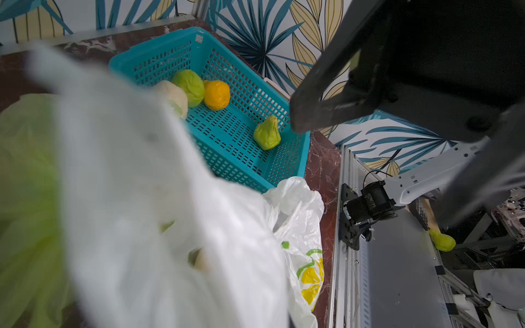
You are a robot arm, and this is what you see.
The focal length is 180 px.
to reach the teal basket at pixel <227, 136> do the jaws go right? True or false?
False.
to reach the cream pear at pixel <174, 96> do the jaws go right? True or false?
False.
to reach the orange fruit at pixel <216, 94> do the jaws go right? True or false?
False.
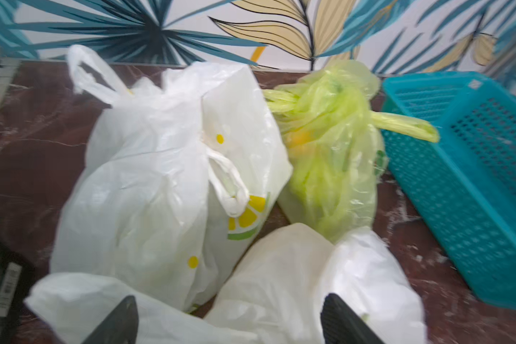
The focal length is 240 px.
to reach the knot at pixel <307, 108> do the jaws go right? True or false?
True.
